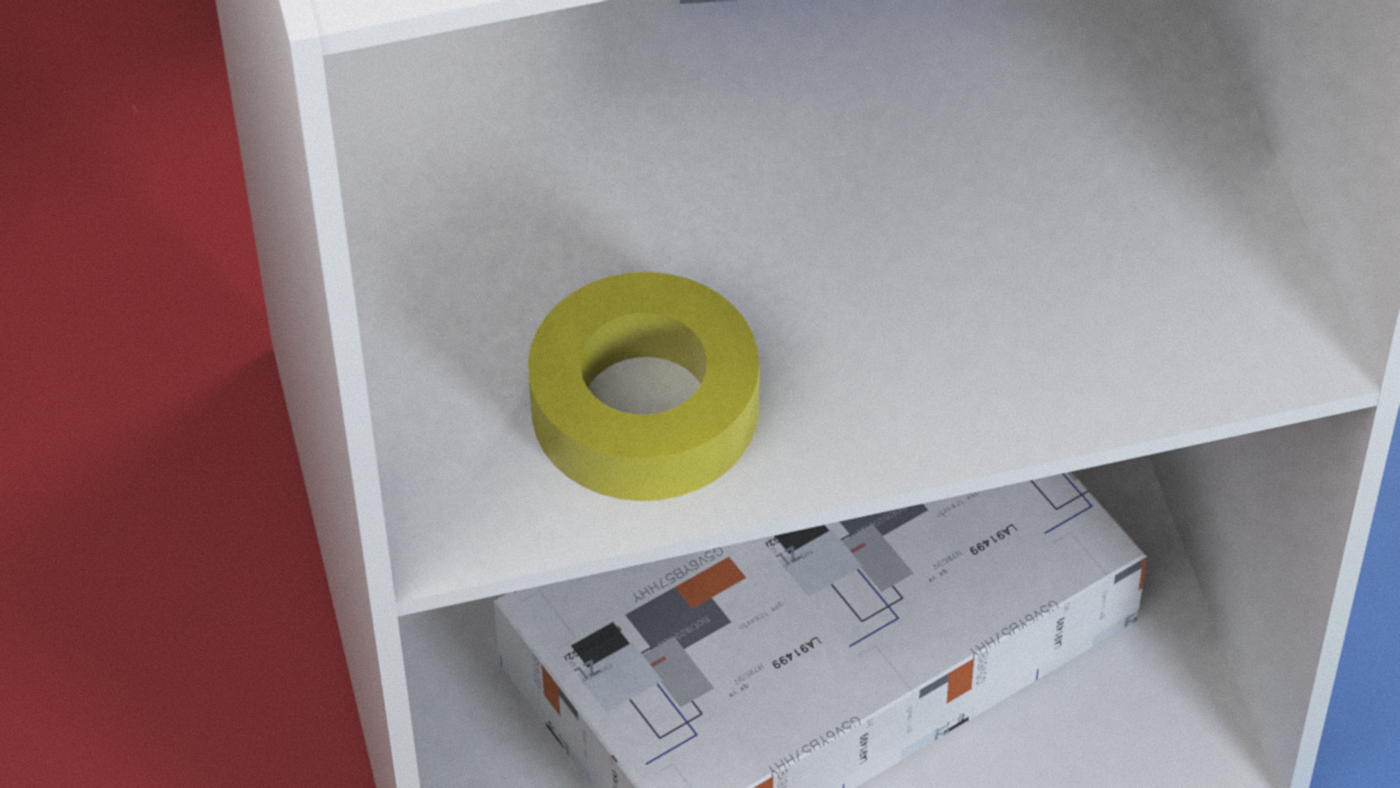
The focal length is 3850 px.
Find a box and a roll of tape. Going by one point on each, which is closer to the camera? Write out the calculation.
Box: pixel (819, 639), depth ≈ 115.2 cm
Roll of tape: pixel (644, 441), depth ≈ 95.8 cm
Compare the depths: 95.8 < 115.2
Closer to the camera: roll of tape
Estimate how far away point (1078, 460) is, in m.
0.979
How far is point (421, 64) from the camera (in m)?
1.057
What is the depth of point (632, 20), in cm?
106.6
